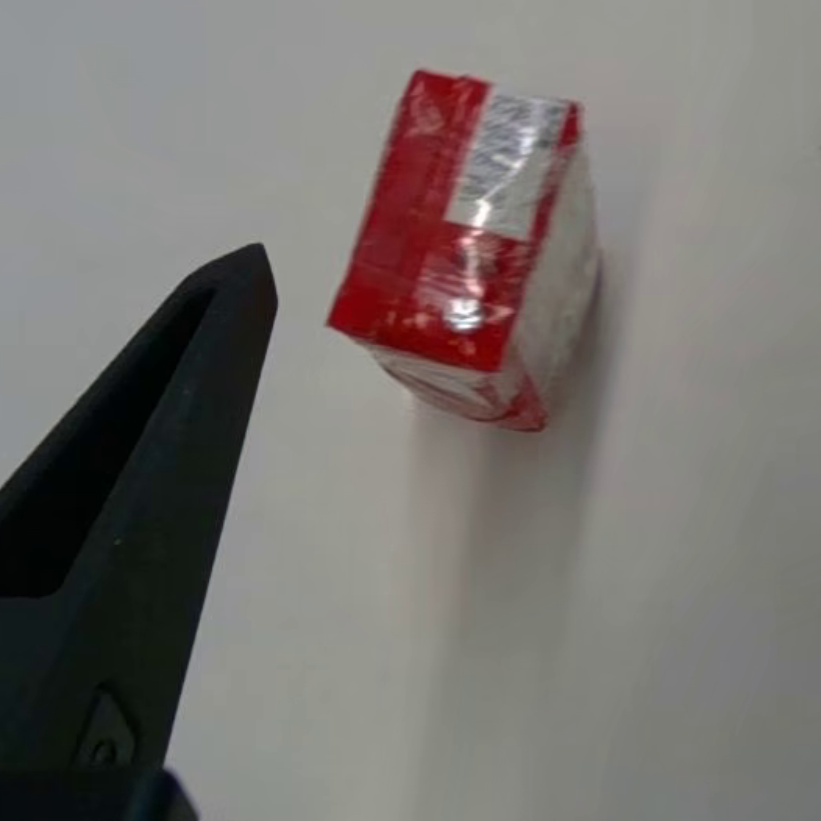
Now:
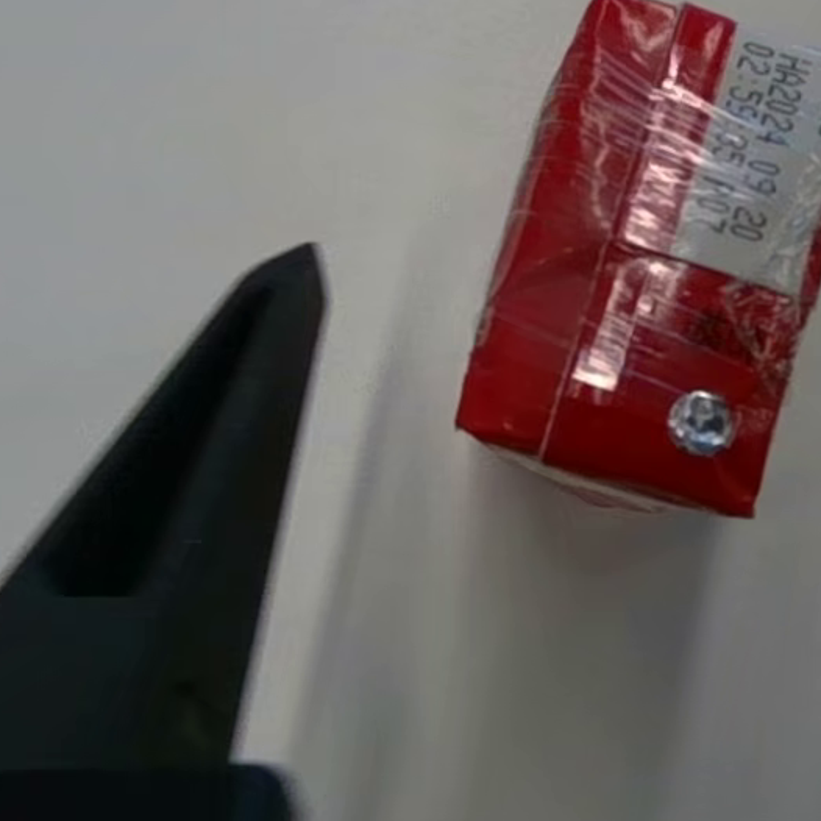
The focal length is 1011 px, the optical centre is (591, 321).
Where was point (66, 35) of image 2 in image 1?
[142, 116]
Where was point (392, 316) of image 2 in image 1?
hidden
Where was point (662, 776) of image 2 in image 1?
[558, 630]
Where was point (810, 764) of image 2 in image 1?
[670, 621]
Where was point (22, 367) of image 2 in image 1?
[109, 345]
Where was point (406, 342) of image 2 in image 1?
hidden
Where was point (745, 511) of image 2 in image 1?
[505, 356]
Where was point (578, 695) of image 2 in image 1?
[496, 570]
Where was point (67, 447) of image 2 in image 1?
hidden
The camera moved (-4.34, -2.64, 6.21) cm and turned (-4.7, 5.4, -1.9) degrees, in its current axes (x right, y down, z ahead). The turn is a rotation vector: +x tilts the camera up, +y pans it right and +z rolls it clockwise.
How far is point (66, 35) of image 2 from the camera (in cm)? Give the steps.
Same point in image 1: (142, 116)
Lens distortion: small
Without the rotation = (142, 116) rotated by (4.7, -5.4, 1.9) degrees = (20, -2)
Shift in x = 20 − 66 = -46 px
Pixels from centre = 20 − 591 = -571 px
Depth = (focal length × move right − pixels from centre × move ahead) ÷ shift = (1011 × (-4.34) − (-571) × 6.21) ÷ (-46) = (-4387.74 − (-3545.91)) ÷ (-46) = -841.83 ÷ (-46) = 18.3 cm
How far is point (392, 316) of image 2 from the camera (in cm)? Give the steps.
Same point in image 1: hidden, so can't triangulate
Depth ≈ 17.9 cm
